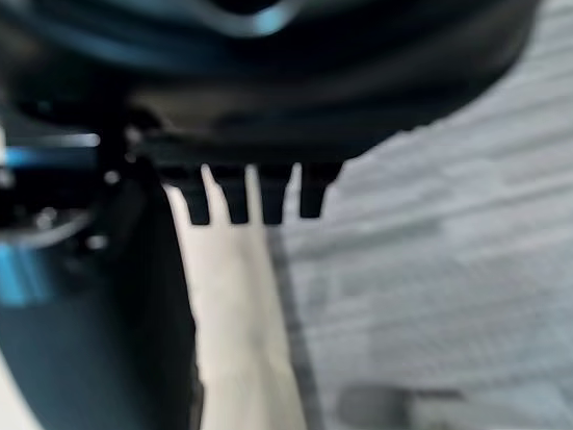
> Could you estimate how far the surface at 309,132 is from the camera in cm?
6.6 cm.
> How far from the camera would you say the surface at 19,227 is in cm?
5.8 cm.
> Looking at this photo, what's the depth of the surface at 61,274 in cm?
5.7 cm.
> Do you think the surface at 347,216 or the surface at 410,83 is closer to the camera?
The surface at 410,83.
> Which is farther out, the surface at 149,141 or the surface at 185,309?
The surface at 185,309.
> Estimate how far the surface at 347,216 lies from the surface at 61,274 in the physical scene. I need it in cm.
69.1 cm.
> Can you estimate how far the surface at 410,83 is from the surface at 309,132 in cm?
2.0 cm.
